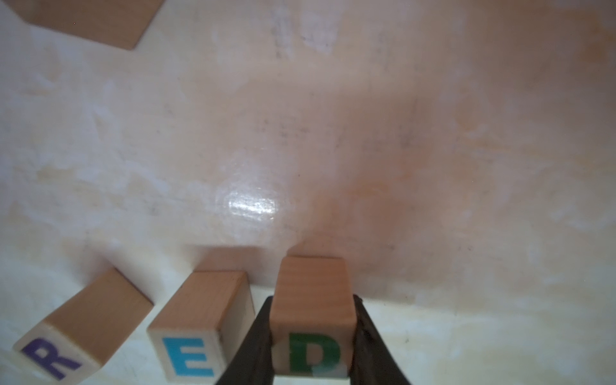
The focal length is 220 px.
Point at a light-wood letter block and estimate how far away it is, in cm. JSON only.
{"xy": [313, 318], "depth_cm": 7.0}
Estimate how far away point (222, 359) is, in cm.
8.4
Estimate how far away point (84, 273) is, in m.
0.114
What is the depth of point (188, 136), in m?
0.087
